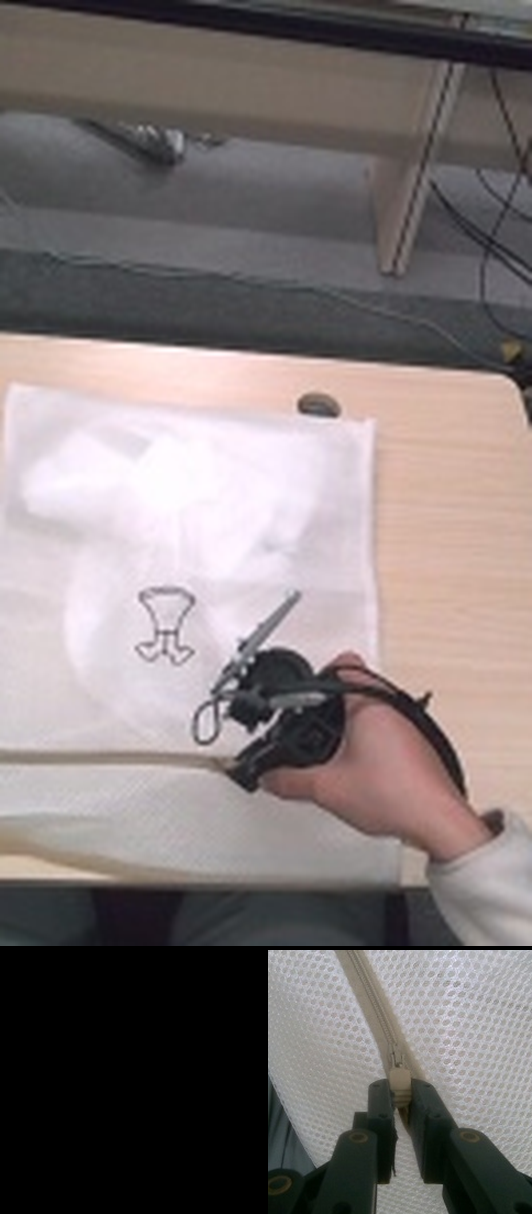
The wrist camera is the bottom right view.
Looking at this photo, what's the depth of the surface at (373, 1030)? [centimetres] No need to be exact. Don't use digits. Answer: Ten centimetres
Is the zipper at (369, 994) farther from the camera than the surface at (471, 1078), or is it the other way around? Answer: The surface at (471, 1078)
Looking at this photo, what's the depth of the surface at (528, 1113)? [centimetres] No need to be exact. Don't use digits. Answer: Fourteen centimetres
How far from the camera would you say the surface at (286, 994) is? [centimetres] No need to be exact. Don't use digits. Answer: Ten centimetres
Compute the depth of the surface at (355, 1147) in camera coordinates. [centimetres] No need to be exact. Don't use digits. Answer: Six centimetres
